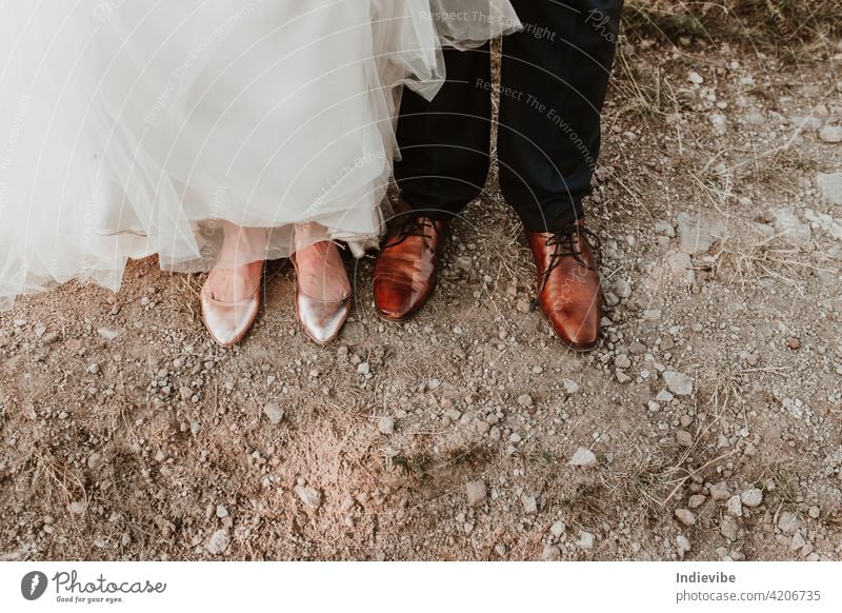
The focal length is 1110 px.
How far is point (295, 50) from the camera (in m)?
1.398
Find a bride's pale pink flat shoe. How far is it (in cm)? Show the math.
Pixel: (320, 313)
Edges: (289, 258), (338, 335)
Apparent size = √((338 - 289)² + (335 - 258)²) = 91 px
Actual size ≈ 13.5 cm
Distance = focal length × actual size / apparent size = 1110 × 13.5 / 91 = 164.7 cm
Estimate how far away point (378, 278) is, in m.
1.673
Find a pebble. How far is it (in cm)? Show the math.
Pixel: (698, 233)
Edges: (678, 235), (726, 229)
Apparent size = √((726 - 678)² + (235 - 229)²) = 48 px
Actual size ≈ 7.9 cm
Distance = focal length × actual size / apparent size = 1110 × 7.9 / 48 = 182.7 cm
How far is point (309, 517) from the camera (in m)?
1.535
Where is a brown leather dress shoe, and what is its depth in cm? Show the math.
Pixel: (569, 283)
Edges: (560, 230), (581, 350)
Apparent size = √((581 - 560)² + (350 - 230)²) = 122 px
Actual size ≈ 18.3 cm
Distance = focal length × actual size / apparent size = 1110 × 18.3 / 122 = 166.5 cm
